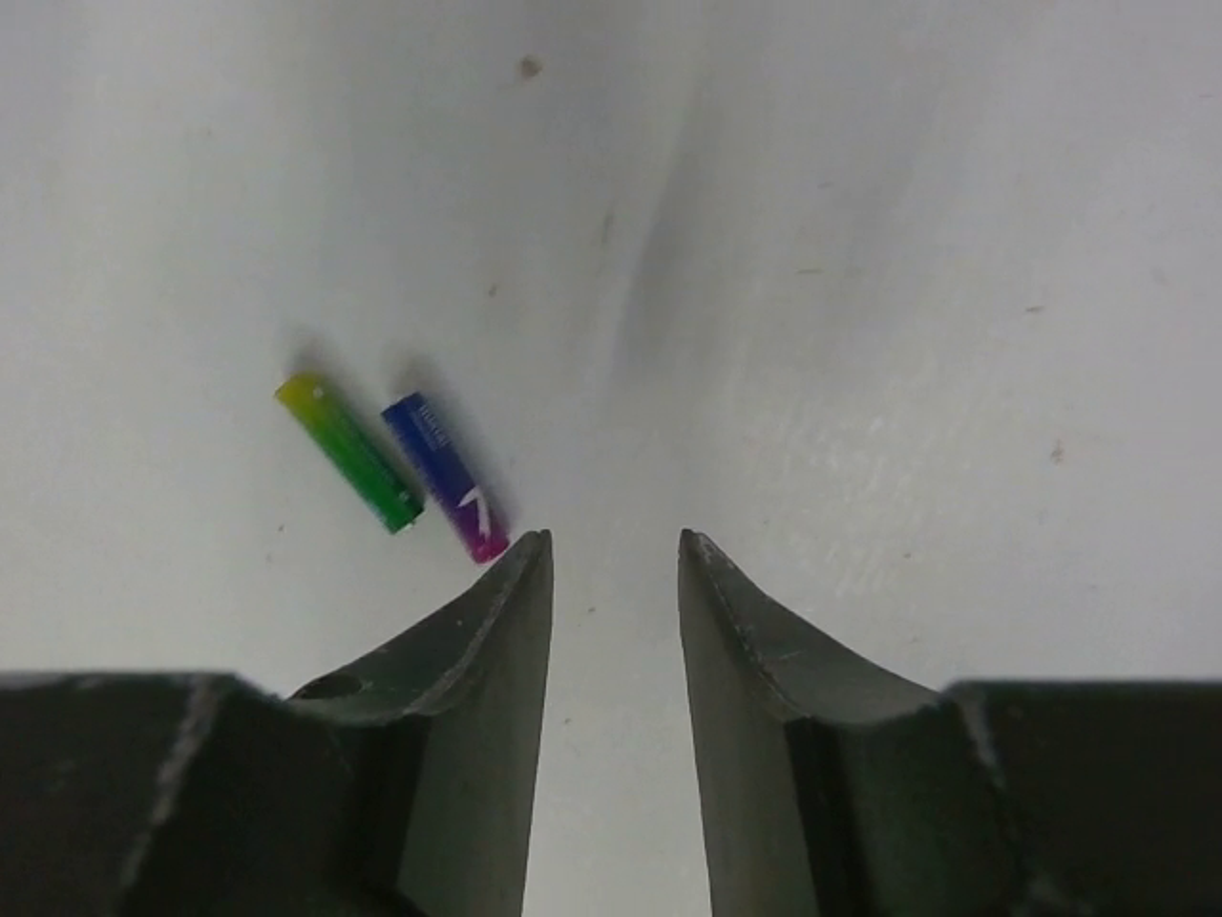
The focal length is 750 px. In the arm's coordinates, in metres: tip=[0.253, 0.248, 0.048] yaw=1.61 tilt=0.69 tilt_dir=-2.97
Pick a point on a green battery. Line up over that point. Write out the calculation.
Green battery: at (308, 396)
Where the gripper would land: (629, 506)
Offset right in the picture ≈ -0.074 m
Offset up in the picture ≈ 0.028 m
Picture right, in the arm's axes = (cos(yaw), sin(yaw)) = (cos(1.61), sin(1.61)) = (-0.039, 0.999)
Picture up, in the arm's axes = (-sin(yaw), cos(yaw)) = (-0.999, -0.039)
Move = offset right * picture right + offset up * picture up = -0.074 * (-0.039, 0.999) + 0.028 * (-0.999, -0.039) = (-0.025, -0.075) m
Goal = tip + move = (0.253, 0.248) + (-0.025, -0.075) = (0.228, 0.173) m
Distance to move = sqrt((-0.025)^2 + (-0.075)^2) = 0.079 m
Lined up before the move (within 0.02 m)? 0.079 >= 0.02, so no
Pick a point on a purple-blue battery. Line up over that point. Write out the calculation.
Purple-blue battery: at (409, 419)
Where the gripper would land: (629, 506)
Offset right in the picture ≈ -0.050 m
Offset up in the picture ≈ 0.023 m
Picture right, in the arm's axes = (cos(yaw), sin(yaw)) = (cos(1.61), sin(1.61)) = (-0.039, 0.999)
Picture up, in the arm's axes = (-sin(yaw), cos(yaw)) = (-0.999, -0.039)
Move = offset right * picture right + offset up * picture up = -0.050 * (-0.039, 0.999) + 0.023 * (-0.999, -0.039) = (-0.021, -0.051) m
Goal = tip + move = (0.253, 0.248) + (-0.021, -0.051) = (0.232, 0.197) m
Distance to move = sqrt((-0.021)^2 + (-0.051)^2) = 0.055 m
Lined up before the move (within 0.02 m)? 0.055 >= 0.02, so no
